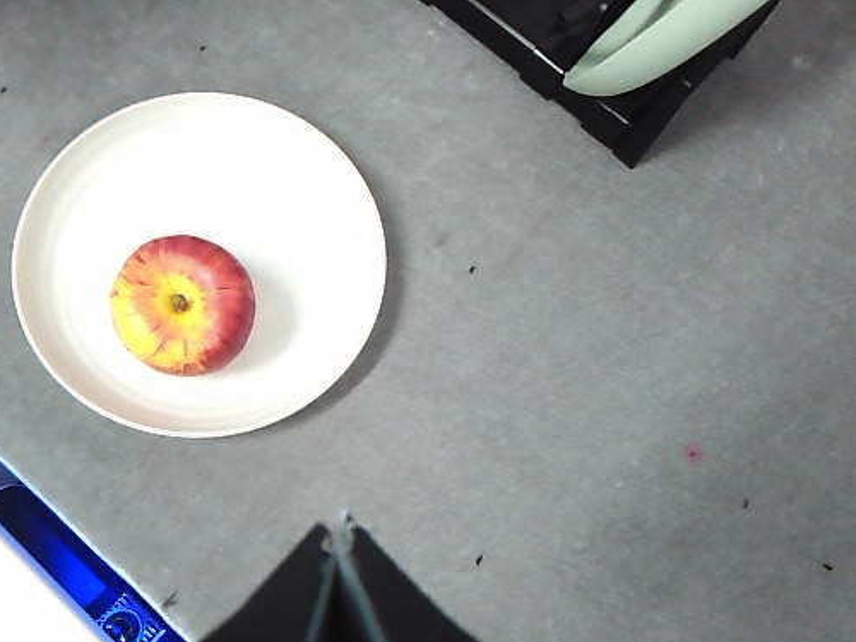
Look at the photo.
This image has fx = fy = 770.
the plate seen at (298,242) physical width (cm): 20.0
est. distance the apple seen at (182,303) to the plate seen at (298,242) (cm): 9.7
